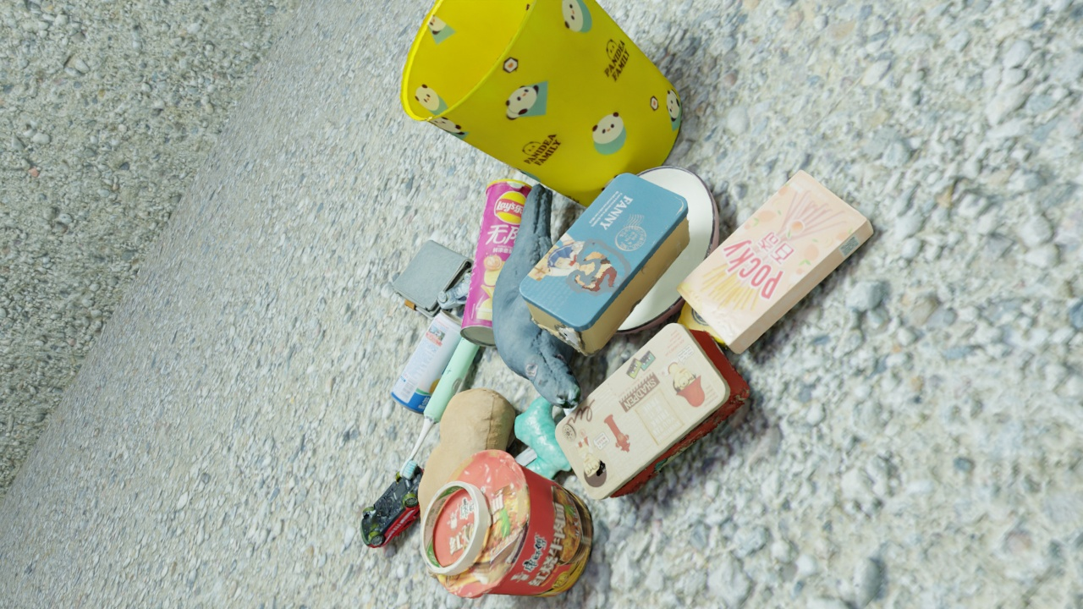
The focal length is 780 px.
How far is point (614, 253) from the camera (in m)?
0.707
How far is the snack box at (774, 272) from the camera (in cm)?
69.0
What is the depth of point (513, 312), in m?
0.817
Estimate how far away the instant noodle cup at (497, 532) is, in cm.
76.0
